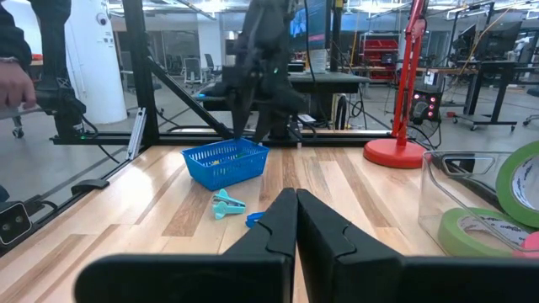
The width of the basket located at (225, 162) is 6.2 inches.
The basket located at (225, 162) sits 19.7 inches from the camera.
